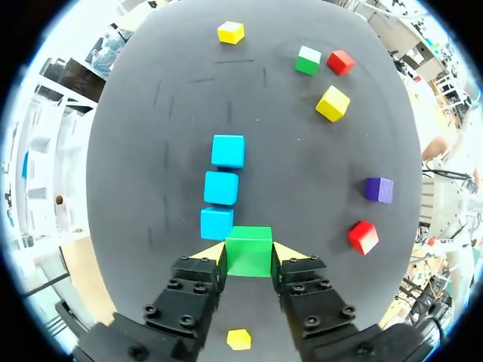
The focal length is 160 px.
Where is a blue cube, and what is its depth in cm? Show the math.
Location: (229, 146)
Edge pixels: (212, 150), (244, 152)
Size in the image = √((244 − 212)² + (152 − 150)²) = 32 px
Physical size ≈ 3.2 cm
Depth = focal length × physical size ÷ size in the image = 160 × 3.2 ÷ 32 = 16.0 cm
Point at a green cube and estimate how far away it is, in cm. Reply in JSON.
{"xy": [307, 62], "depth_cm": 15.5}
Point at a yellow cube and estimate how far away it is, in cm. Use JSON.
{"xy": [333, 105], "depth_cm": 15.0}
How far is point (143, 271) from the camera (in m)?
0.186
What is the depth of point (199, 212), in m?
0.184
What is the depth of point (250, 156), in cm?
18.2
